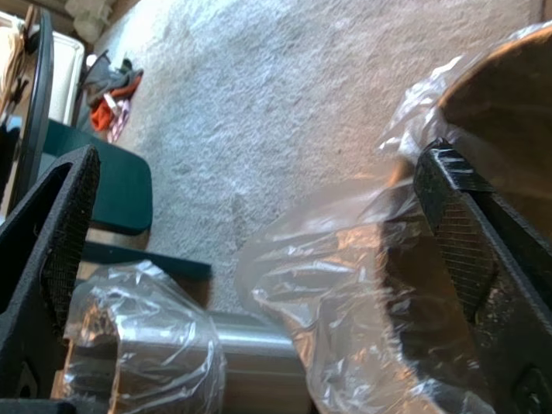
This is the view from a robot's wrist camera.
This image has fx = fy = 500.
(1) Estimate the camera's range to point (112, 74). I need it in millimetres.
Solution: about 1647 millimetres
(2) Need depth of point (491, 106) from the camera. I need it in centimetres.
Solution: about 28.0 centimetres
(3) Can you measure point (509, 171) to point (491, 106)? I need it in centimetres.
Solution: about 4.1 centimetres
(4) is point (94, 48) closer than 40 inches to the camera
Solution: no
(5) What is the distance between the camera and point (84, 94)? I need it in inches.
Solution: about 68.3 inches
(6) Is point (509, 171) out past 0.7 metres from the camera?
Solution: no
